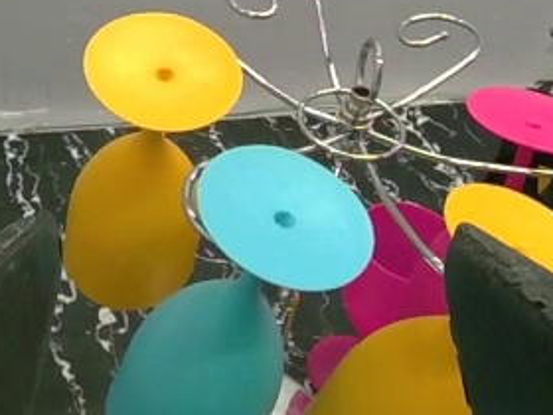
lens-to-surface at column 390, row 370 distance	15in
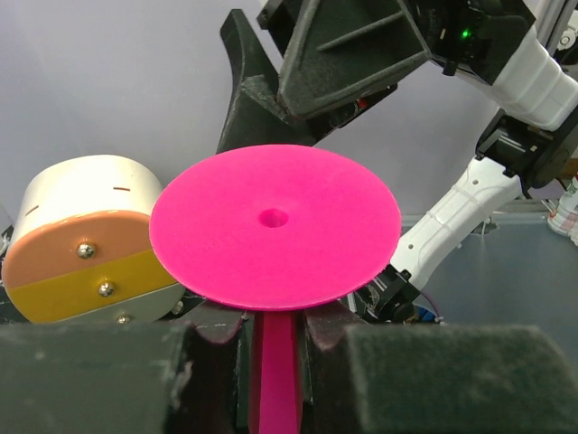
lens-to-surface at column 554, row 268 distance	27in
